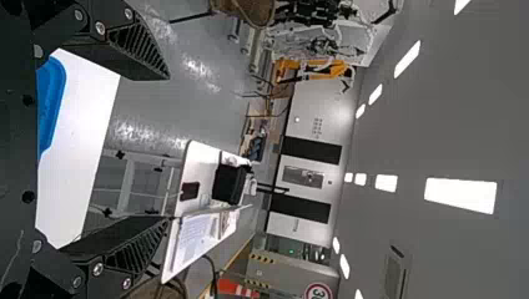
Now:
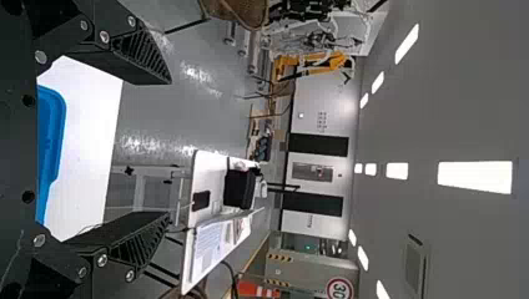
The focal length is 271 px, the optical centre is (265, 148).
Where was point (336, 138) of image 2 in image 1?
[329, 146]
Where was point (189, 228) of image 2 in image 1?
[174, 217]
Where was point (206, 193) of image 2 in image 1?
[195, 185]
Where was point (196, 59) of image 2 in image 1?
[198, 52]
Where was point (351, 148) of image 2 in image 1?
[343, 157]
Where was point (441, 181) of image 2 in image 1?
[427, 196]
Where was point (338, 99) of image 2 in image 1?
[335, 106]
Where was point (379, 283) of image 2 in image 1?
[358, 292]
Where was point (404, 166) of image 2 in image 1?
[394, 179]
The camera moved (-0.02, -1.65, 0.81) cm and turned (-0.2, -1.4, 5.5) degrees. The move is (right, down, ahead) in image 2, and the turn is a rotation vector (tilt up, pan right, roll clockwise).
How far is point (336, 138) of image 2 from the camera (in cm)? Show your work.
Match in image 1: (329, 146)
Lens distortion: small
With the camera's turn undone = (329, 146) rotated by (0.2, 1.4, -5.5) degrees = (335, 139)
Parallax in x = 335 - 336 = -1 px, too small to triangulate
Depth ≈ 876.1 cm
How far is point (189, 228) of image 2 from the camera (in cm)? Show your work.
Match in image 1: (174, 217)
Lens distortion: small
With the camera's turn undone = (174, 217) rotated by (0.2, 1.4, -5.5) degrees = (188, 223)
Parallax in y = 223 - 228 = -5 px, too small to triangulate
Depth ≈ 107.9 cm
